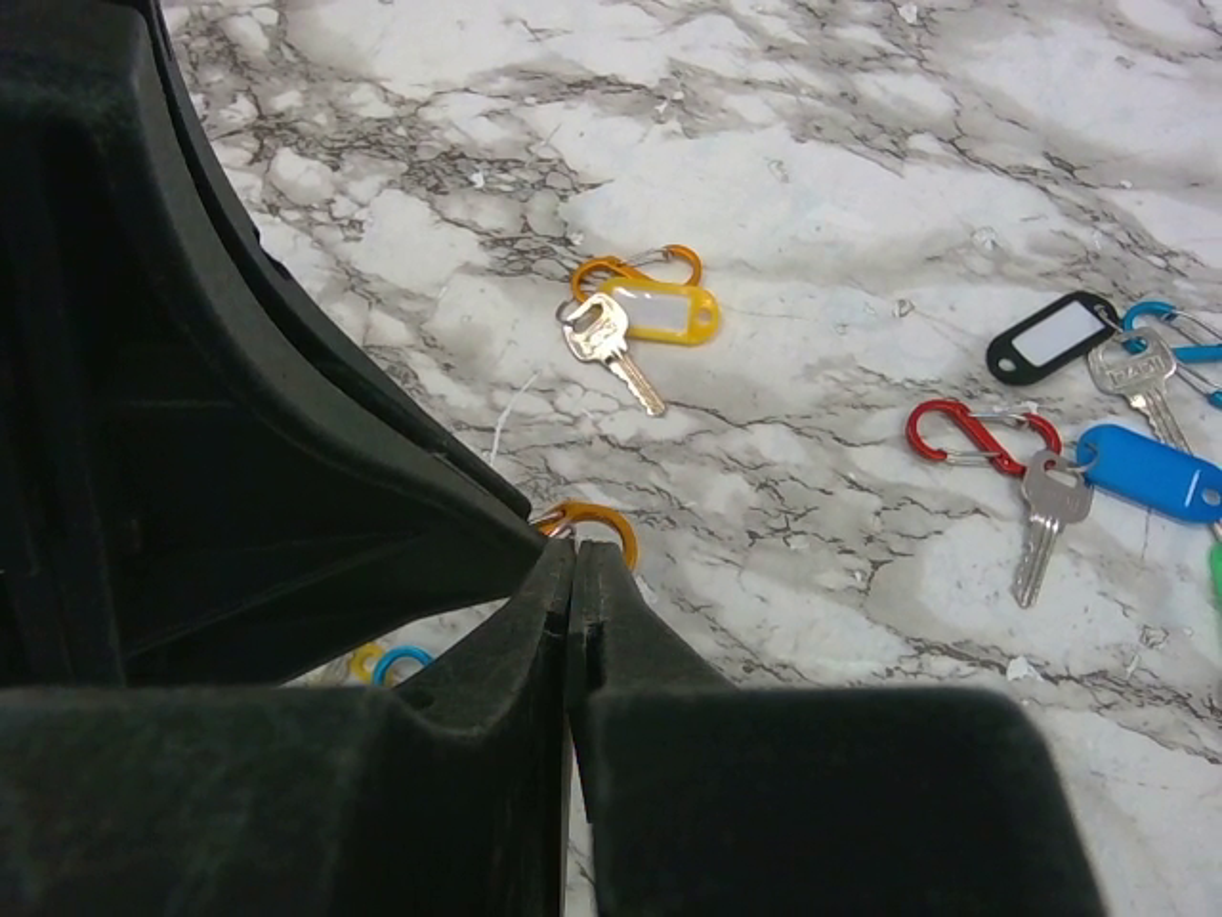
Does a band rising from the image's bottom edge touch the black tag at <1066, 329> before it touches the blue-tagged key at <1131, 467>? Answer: No
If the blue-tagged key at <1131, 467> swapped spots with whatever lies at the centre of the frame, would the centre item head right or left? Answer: Right
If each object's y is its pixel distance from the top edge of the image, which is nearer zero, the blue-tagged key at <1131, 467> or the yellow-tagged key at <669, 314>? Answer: The yellow-tagged key
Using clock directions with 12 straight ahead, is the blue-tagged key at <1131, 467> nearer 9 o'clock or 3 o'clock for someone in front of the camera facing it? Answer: 9 o'clock
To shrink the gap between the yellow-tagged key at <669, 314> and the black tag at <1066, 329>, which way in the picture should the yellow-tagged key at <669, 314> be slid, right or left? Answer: Right
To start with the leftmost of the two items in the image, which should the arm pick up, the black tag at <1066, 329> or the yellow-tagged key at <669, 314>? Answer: The yellow-tagged key
